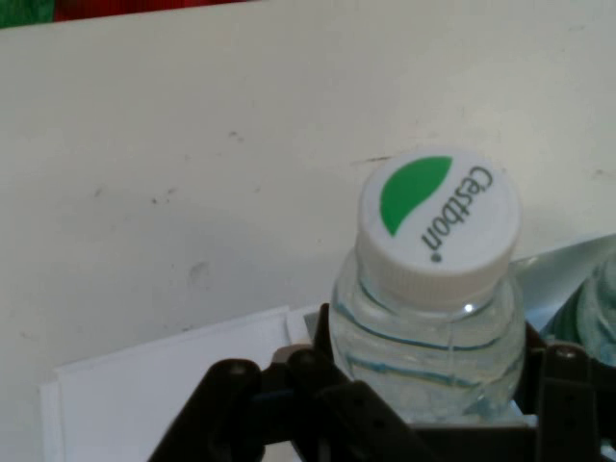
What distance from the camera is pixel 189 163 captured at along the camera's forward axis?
39.4 cm

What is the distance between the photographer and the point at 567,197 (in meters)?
0.37

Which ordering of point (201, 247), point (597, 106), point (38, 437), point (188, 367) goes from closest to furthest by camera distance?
point (188, 367)
point (38, 437)
point (201, 247)
point (597, 106)

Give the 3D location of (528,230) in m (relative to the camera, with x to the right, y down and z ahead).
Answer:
(0.134, 0.000, 0.355)

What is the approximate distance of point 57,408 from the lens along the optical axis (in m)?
0.23

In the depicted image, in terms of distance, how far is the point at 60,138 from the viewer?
41.0cm

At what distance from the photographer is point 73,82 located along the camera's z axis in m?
0.44

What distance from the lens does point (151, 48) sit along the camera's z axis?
454 millimetres

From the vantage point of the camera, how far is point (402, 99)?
1.362 ft

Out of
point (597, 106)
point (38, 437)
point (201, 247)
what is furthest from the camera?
point (597, 106)

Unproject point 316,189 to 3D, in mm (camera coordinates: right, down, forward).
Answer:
(5, -27, 379)

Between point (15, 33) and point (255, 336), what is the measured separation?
1.216 feet

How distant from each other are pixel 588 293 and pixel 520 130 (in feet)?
0.68

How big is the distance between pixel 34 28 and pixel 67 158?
0.15m

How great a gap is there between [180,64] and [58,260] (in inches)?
6.97

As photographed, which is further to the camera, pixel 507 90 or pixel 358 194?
pixel 507 90

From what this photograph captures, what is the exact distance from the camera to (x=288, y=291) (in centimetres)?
34.2

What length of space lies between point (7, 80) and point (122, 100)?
0.311ft

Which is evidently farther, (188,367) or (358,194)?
(358,194)

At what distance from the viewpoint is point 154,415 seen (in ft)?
0.75

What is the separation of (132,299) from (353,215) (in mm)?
143

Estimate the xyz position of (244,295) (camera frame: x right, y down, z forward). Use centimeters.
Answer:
(-3.7, 3.8, 34.1)

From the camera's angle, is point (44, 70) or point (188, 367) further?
point (44, 70)
